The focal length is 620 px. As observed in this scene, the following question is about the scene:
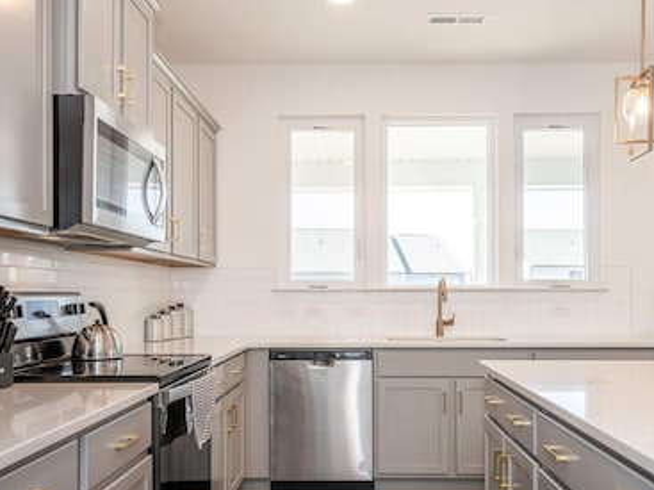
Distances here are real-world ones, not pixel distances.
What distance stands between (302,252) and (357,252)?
0.39 m

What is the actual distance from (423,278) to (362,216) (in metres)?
0.60

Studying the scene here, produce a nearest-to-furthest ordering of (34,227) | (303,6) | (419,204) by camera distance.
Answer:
(34,227)
(303,6)
(419,204)

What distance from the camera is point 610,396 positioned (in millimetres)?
1595

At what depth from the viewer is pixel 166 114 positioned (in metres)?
3.31

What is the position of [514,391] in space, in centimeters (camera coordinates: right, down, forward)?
(63, 49, 200)

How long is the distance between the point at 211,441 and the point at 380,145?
2463 mm

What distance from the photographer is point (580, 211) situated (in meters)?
4.27

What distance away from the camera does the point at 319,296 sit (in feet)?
14.2

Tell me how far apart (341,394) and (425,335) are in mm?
874

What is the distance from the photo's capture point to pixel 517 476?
75.3 inches

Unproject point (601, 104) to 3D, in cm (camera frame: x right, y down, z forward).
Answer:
(189, -96, 426)

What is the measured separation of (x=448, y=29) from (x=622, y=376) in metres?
2.51

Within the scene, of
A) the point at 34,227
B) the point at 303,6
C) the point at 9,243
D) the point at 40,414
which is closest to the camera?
the point at 40,414

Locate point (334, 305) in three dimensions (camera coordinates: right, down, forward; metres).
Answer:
(0.06, 0.43, 4.31)

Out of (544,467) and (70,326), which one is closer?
(544,467)

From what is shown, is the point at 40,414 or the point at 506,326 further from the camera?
the point at 506,326

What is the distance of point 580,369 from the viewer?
219 centimetres

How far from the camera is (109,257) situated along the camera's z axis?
3.28m

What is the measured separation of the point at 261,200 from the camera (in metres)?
4.43

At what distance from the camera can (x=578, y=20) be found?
365 centimetres

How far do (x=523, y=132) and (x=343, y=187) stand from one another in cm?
131

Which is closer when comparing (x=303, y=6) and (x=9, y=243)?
(x=9, y=243)
